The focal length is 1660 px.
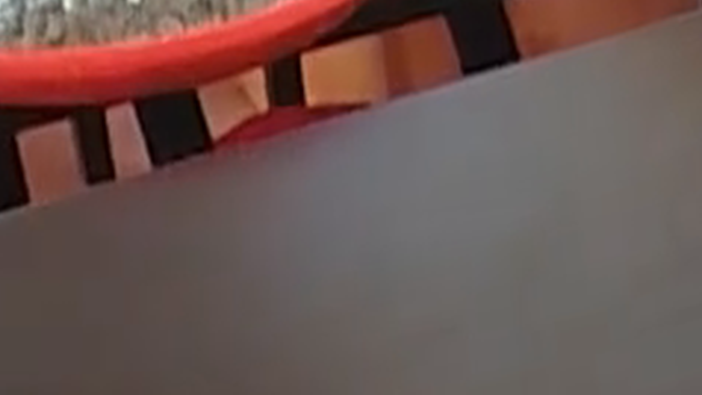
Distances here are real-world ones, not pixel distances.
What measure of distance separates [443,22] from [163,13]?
12.3cm

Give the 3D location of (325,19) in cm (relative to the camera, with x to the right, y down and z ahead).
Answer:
(-0.9, -6.5, 60.4)

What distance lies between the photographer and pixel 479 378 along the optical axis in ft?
1.460

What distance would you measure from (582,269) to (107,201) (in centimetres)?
15.6

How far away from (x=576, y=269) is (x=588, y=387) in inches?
1.80

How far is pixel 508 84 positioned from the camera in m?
0.575

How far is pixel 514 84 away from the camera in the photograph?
572mm

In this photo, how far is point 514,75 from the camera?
578 mm

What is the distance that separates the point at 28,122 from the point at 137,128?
0.304ft

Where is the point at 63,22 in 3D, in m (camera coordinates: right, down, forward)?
(-0.100, -0.062, 0.595)

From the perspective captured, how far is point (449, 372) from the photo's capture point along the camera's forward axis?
450 mm

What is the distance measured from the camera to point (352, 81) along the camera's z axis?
2.278 ft

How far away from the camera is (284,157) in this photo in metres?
0.563

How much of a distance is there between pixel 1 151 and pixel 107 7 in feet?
0.223

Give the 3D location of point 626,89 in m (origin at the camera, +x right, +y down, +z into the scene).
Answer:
(0.091, -0.036, 0.546)

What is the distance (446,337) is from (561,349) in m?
0.033

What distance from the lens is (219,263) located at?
0.504 metres

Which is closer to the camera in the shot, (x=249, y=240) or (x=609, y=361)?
(x=609, y=361)

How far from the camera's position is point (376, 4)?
2.087 feet
